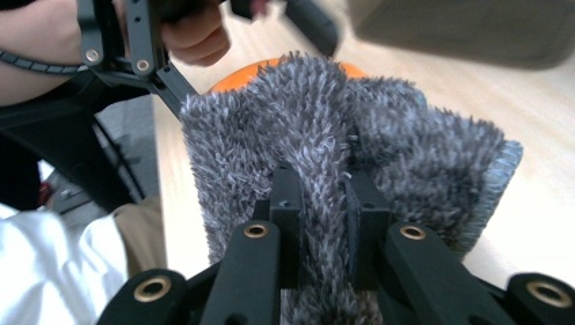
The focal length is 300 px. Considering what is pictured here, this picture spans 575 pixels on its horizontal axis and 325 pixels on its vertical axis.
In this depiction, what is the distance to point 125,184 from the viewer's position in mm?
513

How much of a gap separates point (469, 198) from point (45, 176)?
1.748m

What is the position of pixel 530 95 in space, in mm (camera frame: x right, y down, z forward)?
(191, -53, 229)

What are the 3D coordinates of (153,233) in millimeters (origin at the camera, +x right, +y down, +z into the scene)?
(-154, 82, 339)

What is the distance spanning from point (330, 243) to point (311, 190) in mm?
15

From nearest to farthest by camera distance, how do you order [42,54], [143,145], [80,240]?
[42,54] < [80,240] < [143,145]

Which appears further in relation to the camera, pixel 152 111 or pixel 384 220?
pixel 152 111

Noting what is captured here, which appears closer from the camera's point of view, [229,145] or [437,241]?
[437,241]

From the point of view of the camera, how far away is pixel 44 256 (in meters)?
0.283

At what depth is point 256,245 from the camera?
0.065m

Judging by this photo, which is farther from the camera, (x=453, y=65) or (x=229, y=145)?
(x=453, y=65)

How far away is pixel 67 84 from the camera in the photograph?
1.113 feet

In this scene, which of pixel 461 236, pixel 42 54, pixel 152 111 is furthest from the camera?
pixel 152 111

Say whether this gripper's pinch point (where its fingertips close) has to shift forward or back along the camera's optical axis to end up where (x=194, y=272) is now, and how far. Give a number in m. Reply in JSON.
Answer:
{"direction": "forward", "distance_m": 0.091}

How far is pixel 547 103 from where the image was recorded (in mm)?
221

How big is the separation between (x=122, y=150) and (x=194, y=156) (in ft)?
4.941

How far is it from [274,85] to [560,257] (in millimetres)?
182

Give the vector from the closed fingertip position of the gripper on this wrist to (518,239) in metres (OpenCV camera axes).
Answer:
(0.125, 0.038, 0.057)

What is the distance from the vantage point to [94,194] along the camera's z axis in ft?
1.574

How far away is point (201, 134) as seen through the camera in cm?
9.9

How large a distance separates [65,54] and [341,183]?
30.6cm

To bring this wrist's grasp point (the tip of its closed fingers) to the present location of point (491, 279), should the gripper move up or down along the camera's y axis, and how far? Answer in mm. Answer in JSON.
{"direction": "down", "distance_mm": 58}

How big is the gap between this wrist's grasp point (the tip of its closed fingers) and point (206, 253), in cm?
13.2

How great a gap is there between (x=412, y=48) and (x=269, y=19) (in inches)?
8.25

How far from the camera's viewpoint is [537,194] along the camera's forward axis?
18.2cm

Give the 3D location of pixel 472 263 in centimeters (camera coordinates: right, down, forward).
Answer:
(10.6, 5.8, 16.7)

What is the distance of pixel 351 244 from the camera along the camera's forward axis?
0.079 metres
